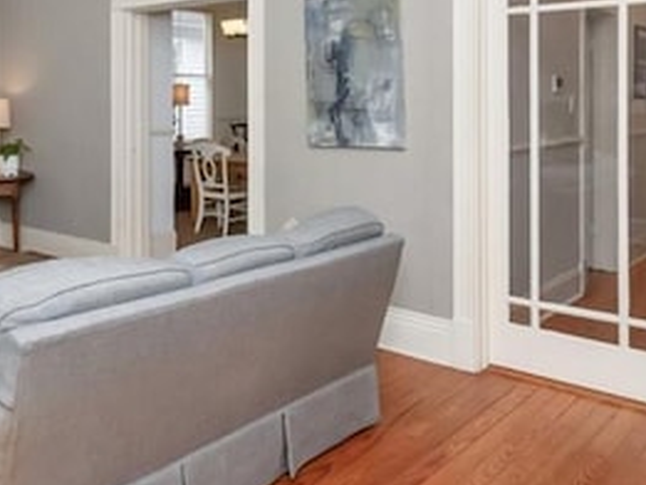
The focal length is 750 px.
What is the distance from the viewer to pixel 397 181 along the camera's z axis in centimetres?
423

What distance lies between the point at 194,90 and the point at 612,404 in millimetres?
7214

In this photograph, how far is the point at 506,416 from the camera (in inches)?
142

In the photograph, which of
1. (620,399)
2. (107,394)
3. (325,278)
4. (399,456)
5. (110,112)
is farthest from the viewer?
(110,112)

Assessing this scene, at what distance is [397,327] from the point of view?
14.2ft

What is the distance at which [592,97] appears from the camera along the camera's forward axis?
3810 millimetres

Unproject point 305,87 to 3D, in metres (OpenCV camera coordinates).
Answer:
(-0.11, -0.92, 4.46)

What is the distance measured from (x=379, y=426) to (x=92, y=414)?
1.72 meters

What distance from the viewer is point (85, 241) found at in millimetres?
5892

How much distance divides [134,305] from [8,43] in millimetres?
5128

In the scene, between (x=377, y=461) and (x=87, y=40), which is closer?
(x=377, y=461)

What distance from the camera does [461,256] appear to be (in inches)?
160

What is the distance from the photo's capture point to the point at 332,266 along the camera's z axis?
2.66 meters

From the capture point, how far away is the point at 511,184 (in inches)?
160

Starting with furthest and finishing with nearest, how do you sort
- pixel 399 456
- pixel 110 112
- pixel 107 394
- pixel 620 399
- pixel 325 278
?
pixel 110 112, pixel 620 399, pixel 399 456, pixel 325 278, pixel 107 394

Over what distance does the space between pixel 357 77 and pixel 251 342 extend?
2266mm

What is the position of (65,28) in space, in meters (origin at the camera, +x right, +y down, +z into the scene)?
(-2.07, -1.74, 5.69)

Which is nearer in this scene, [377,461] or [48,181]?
[377,461]

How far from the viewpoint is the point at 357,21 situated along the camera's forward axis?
4185 millimetres

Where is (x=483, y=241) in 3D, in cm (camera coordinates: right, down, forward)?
(76, -3, 410)

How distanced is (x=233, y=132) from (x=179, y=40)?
1.49m

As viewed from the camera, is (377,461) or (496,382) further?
(496,382)

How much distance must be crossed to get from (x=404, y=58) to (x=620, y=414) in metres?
1.90
